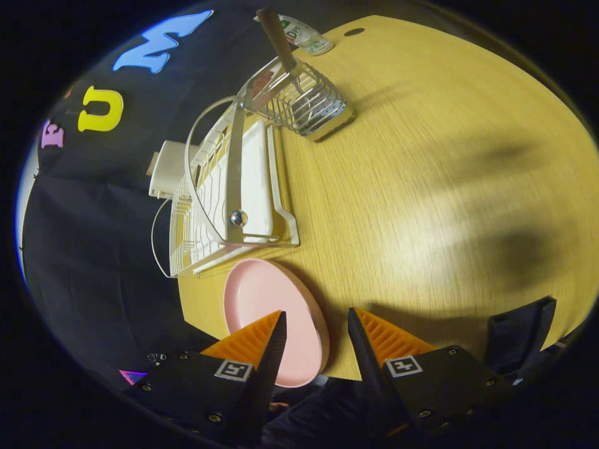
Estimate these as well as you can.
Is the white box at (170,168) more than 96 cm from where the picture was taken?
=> no
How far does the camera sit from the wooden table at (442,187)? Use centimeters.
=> Close to 12.0 cm.
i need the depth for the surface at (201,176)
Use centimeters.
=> 57.5 cm, roughly.
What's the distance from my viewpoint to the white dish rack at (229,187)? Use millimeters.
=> Close to 187 mm.
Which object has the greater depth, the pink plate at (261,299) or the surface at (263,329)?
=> The pink plate at (261,299) is further away.
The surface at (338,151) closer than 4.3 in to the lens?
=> no
